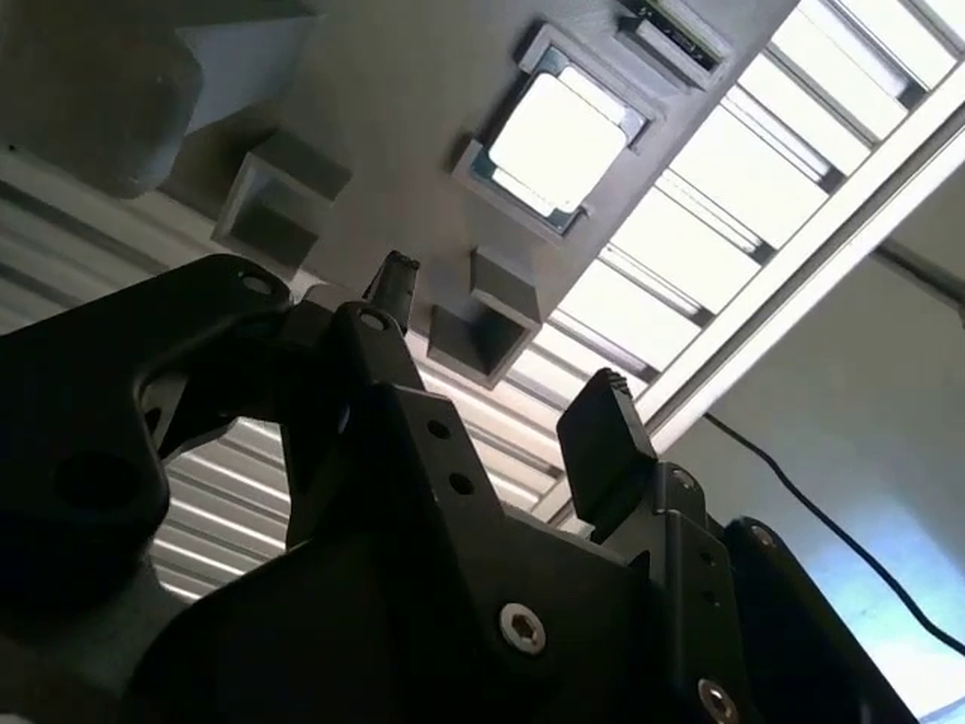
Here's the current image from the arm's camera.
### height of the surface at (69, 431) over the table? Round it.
20 cm

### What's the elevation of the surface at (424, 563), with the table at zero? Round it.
21 cm

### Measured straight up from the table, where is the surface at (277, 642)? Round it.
22 cm

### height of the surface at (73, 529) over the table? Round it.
21 cm

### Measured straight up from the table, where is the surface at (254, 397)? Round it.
17 cm

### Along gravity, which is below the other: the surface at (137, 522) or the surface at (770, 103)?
The surface at (770, 103)

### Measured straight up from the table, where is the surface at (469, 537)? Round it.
20 cm

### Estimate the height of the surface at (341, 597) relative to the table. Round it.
21 cm

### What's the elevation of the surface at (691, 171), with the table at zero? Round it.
0 cm

